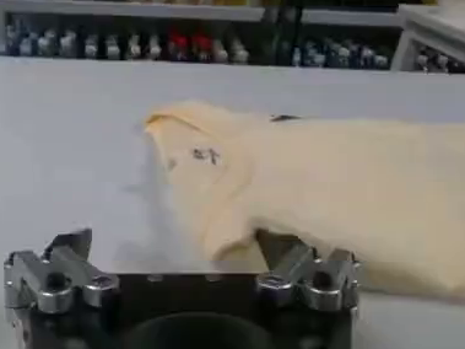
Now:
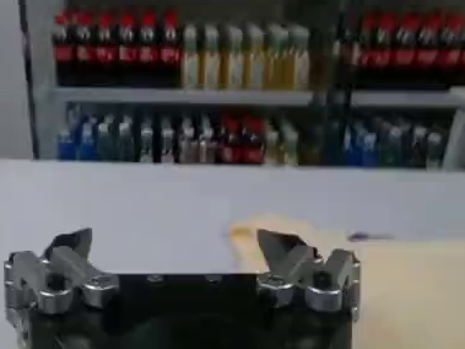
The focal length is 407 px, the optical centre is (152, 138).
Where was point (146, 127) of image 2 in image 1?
[91, 43]
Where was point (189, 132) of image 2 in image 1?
[136, 48]
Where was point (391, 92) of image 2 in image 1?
[343, 9]
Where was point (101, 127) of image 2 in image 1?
[41, 41]
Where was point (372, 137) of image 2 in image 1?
[322, 57]
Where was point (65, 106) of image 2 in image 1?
[2, 19]
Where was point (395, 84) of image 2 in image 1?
[348, 1]
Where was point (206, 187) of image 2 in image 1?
[133, 81]
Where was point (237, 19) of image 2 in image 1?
out of view
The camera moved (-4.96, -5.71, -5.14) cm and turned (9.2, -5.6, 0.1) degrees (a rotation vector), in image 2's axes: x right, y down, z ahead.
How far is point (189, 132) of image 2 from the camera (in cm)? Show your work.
Same point in image 1: (136, 48)
Lens distortion: small
Corrected for the turn = (136, 48) rotated by (-9.2, 5.6, -0.1) degrees = (176, 115)
Parallax in y = 115 - 132 = -17 px
Pixels from centre = 115 - 138 = -23 px
Depth = (focal length × move down - pixels from centre × move ahead) / parallax = (407 × (-5.71) - (-23) × (-5.14)) / (-17) = (-2323.97 - 118.22) / (-17) = -2442.19 / (-17) = 143.7 cm
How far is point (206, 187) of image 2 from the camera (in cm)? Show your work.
Same point in image 1: (133, 81)
Lens distortion: small
Corrected for the turn = (133, 81) rotated by (-9.2, 5.6, -0.1) degrees = (173, 147)
Parallax in y = 147 - 187 = -40 px
Pixels from centre = 147 - 138 = 9 px
Depth = (focal length × move down - pixels from centre × move ahead) / parallax = (407 × (-5.71) - 9 × (-5.14)) / (-40) = (-2323.97 - (-46.26)) / (-40) = -2277.71 / (-40) = 56.9 cm
